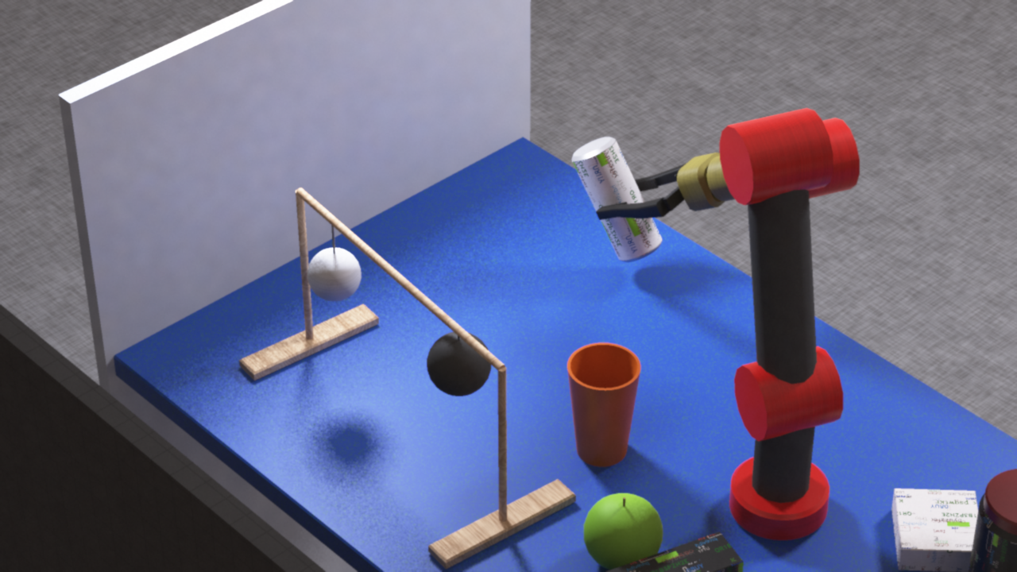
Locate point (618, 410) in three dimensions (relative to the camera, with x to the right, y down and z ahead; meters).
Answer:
(0.110, 0.124, 2.430)

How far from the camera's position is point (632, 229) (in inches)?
105.36

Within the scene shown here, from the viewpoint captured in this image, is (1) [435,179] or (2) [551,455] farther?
(1) [435,179]

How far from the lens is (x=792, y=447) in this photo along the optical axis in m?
2.346

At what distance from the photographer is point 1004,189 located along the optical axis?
4110 millimetres

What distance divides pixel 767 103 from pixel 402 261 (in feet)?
5.550

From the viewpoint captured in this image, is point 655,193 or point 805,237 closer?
point 805,237

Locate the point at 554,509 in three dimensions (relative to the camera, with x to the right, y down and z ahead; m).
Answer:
(0.046, 0.223, 2.426)

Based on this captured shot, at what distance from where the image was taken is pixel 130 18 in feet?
14.900

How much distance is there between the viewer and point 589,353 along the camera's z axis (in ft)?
8.082

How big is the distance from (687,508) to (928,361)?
140.8 centimetres

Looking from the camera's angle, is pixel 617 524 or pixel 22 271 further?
pixel 22 271

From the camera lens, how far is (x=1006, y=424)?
3643 mm

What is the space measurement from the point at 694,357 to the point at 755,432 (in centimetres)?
29.4

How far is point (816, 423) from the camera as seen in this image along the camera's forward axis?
2327 mm

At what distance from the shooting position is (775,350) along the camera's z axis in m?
2.293

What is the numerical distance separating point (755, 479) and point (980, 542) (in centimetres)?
24.4
